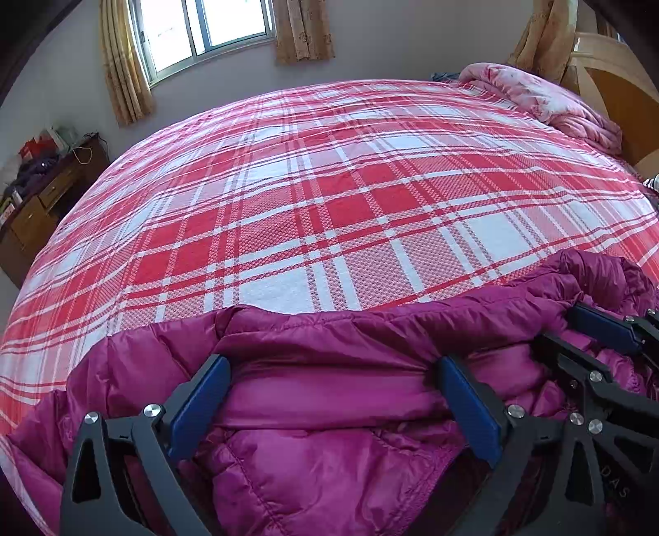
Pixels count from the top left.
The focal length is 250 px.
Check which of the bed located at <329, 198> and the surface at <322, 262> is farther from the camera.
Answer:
Looks like the bed located at <329, 198>.
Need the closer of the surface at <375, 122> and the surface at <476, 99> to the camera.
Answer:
The surface at <375, 122>.
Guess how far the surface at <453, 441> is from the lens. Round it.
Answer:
About 3 in from the camera.
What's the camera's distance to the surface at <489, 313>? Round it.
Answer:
Depth: 4 in.
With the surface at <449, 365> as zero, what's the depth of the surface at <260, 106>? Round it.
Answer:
Depth difference is 17 in.
